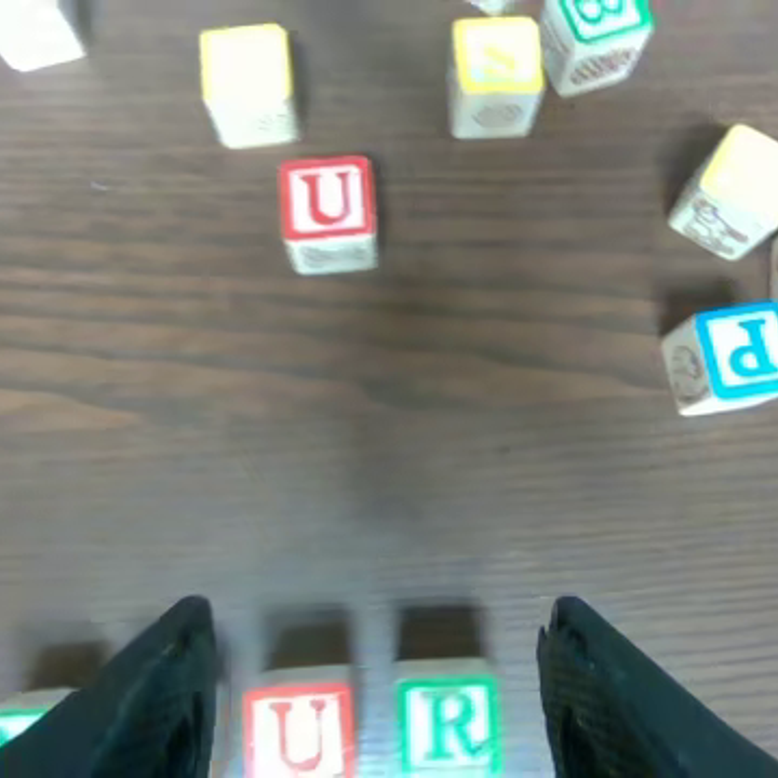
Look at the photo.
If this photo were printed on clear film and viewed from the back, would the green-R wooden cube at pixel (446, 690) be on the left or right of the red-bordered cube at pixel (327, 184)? Left.
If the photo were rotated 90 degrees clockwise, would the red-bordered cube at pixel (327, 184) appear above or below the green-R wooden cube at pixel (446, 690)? Above.
